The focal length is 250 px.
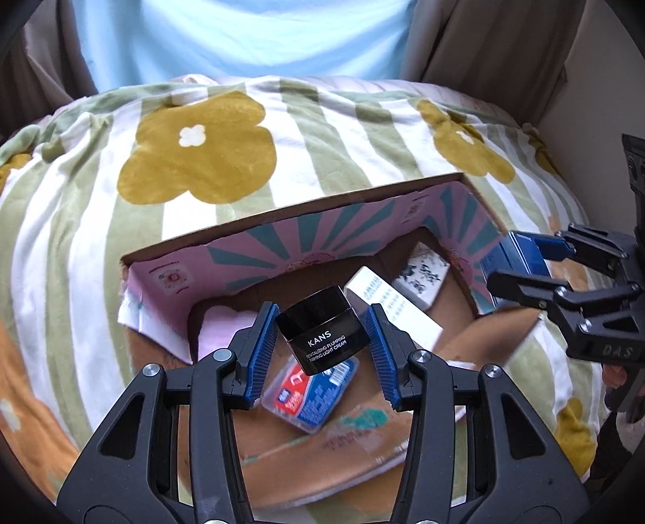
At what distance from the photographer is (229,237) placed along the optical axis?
158 mm

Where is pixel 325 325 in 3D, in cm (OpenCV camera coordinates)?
(0.1, 3.3, 10.3)

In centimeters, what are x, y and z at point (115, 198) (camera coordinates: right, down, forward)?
(-27.2, -6.5, 23.8)

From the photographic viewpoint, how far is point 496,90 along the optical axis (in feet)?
2.273

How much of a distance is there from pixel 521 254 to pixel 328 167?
10.68 inches

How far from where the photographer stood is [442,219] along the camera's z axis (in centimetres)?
27.1

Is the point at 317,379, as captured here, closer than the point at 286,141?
Yes

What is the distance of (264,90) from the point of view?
402 mm

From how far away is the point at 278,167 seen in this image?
32.1 cm

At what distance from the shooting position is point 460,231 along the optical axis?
0.823 ft

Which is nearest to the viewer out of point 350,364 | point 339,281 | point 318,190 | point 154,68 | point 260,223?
point 260,223

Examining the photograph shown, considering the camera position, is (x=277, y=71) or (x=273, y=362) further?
(x=277, y=71)

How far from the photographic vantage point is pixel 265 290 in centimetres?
23.2

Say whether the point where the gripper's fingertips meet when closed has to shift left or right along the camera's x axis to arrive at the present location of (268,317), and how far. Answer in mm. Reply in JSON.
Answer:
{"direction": "left", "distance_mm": 24}

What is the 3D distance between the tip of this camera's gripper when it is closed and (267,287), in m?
0.116

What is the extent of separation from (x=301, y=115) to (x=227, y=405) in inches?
16.99

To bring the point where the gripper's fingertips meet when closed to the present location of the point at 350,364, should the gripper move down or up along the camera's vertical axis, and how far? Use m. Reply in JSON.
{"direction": "down", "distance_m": 0.064}

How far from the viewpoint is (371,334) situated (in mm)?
107

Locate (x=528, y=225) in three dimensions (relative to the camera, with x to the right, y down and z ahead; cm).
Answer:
(40.3, -4.5, 36.6)

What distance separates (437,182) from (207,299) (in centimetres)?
24.5

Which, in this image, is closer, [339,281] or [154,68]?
[339,281]

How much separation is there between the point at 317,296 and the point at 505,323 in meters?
0.201

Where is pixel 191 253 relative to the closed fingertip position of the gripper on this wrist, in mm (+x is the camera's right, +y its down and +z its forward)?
(-90, -31, 24)

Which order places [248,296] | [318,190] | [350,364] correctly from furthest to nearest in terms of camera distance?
[318,190], [248,296], [350,364]

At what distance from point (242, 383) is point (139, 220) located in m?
0.257

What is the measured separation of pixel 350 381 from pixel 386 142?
39.7cm

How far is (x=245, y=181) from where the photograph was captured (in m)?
0.301
